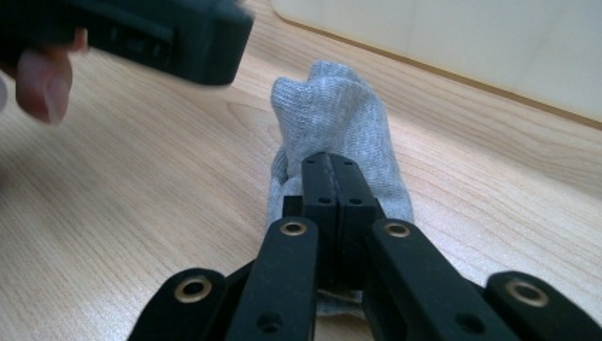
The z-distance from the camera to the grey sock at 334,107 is 0.094 meters.
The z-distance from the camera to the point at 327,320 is 0.092 meters.
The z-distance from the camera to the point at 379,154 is 0.098 meters.
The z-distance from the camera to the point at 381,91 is 0.166 meters.
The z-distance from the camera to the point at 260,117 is 0.162 meters.
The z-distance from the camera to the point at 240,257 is 0.119 meters.
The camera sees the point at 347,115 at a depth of 0.097 meters.
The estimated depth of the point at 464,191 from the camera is 0.127 meters.
